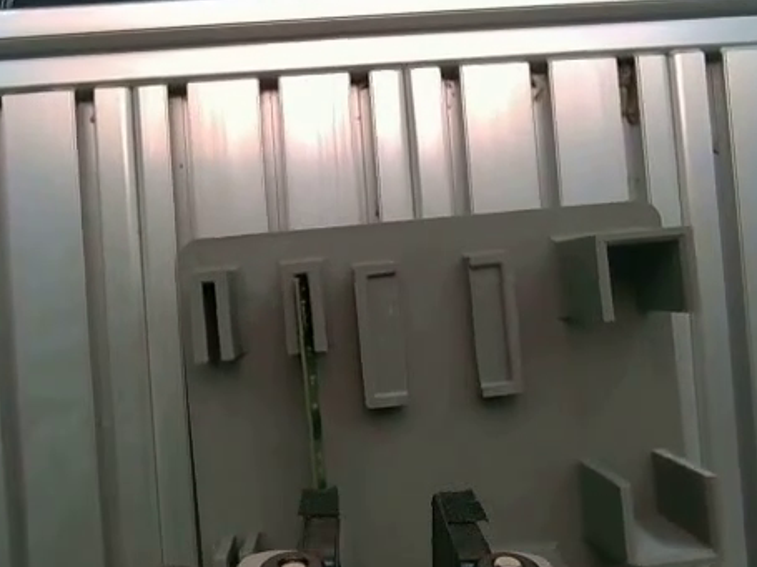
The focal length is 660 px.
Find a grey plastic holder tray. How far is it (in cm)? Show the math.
Pixel: (493, 348)
Opposite edges: (195, 457), (678, 414)
Size in pixels = sqrt((678 - 195)^2 + (457 - 414)^2) = 485 px
True size ≈ 20.6 cm
Distance = focal length * true size / size in pixels = 660 * 20.6 / 485 = 28.0 cm
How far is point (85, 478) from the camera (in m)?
0.277
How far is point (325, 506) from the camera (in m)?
0.145
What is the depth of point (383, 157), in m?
0.287
